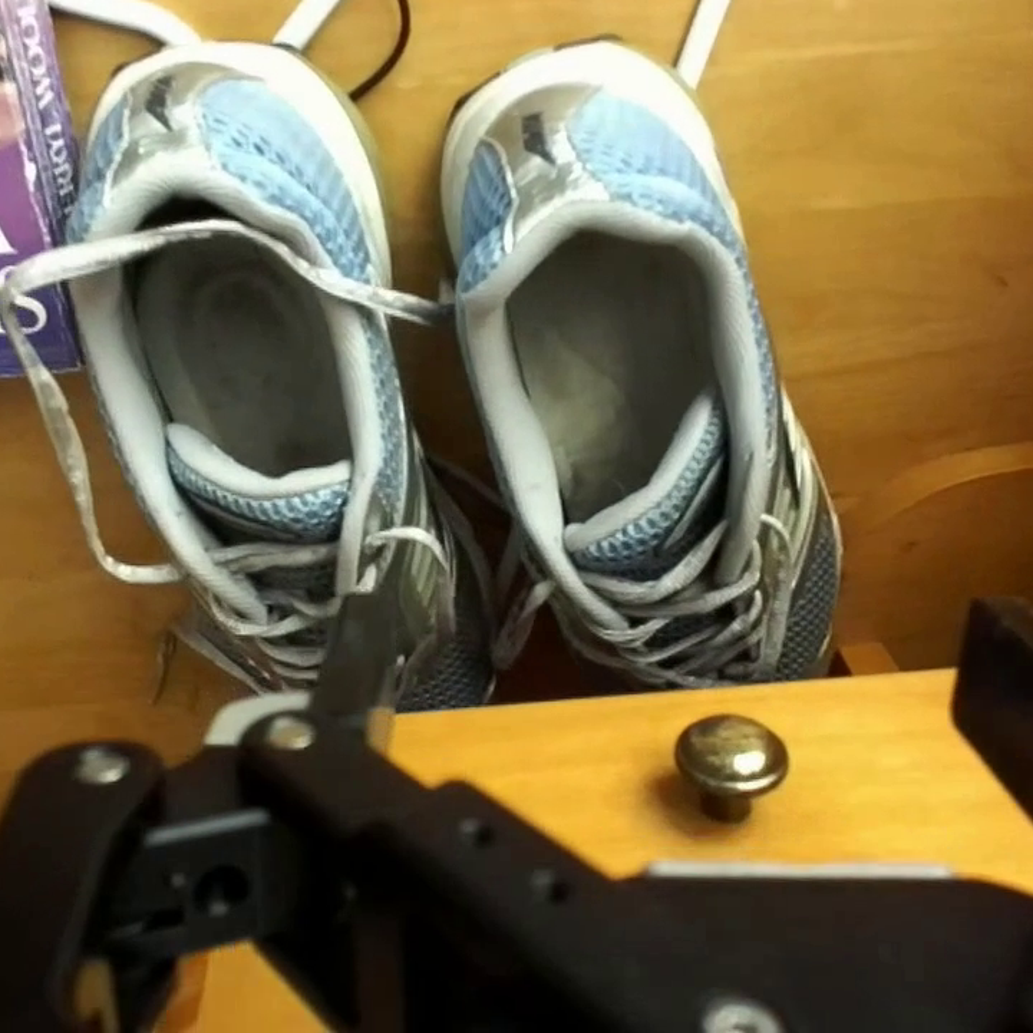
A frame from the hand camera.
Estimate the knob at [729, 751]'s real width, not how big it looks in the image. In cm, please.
1.9 cm
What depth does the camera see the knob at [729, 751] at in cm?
20.7 cm
